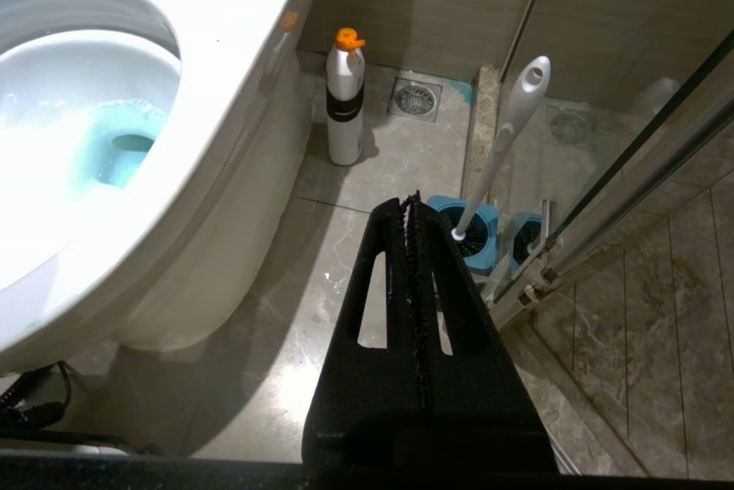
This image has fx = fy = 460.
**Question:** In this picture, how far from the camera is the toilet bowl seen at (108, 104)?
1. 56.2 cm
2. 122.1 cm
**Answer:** 1

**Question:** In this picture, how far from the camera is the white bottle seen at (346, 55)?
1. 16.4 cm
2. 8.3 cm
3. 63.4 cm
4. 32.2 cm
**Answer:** 3

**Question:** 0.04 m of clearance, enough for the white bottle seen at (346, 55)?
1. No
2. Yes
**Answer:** 1

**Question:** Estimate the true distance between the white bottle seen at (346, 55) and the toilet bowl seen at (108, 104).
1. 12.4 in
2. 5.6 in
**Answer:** 1

